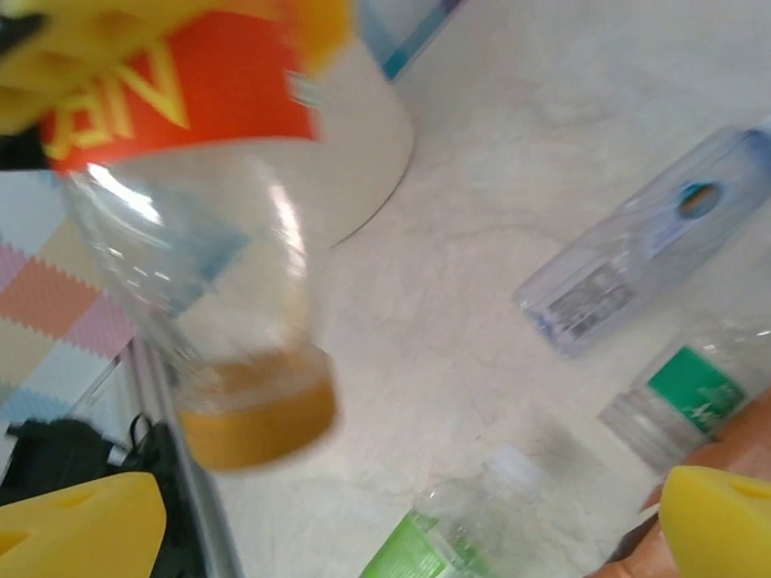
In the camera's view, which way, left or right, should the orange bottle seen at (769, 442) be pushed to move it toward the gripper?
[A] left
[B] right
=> A
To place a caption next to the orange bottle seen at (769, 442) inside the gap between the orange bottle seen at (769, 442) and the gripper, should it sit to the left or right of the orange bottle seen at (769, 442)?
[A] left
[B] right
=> A
